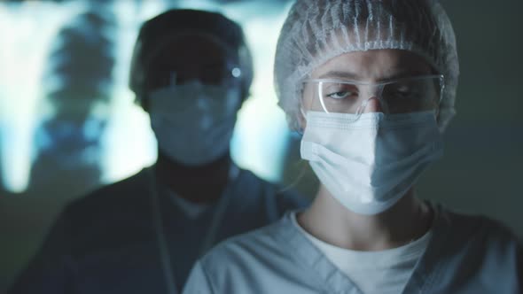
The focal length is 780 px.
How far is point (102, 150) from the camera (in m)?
1.221
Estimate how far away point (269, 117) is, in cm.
120.9
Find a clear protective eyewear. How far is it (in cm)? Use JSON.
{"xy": [378, 92], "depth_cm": 81.5}
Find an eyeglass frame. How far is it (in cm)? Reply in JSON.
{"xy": [378, 85], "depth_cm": 81.2}
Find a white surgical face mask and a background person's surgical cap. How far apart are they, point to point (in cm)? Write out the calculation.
White surgical face mask: at (370, 154), depth ≈ 81.2 cm
Background person's surgical cap: at (187, 27), depth ≈ 108.4 cm
Difference in the image plane ≈ 27.9 cm
Depth difference = 108.4 - 81.2 = 27.2 cm
Total distance = sqrt(difference in the image plane^2 + depth difference^2) = sqrt(27.9^2 + 27.2^2) = 39.0 cm
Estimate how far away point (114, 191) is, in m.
1.154
